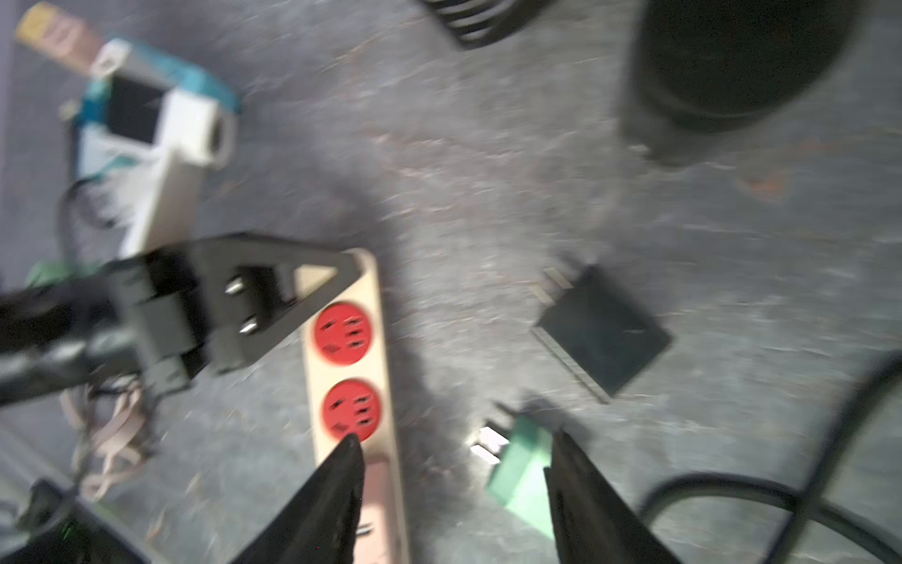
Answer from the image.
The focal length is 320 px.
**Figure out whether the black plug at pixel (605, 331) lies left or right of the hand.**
right

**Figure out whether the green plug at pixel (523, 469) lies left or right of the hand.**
right

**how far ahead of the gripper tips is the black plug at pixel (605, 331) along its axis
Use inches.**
3

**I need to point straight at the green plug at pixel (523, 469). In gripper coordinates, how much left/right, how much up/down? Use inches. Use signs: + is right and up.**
[1, -3]

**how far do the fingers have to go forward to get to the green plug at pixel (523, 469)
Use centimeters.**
5

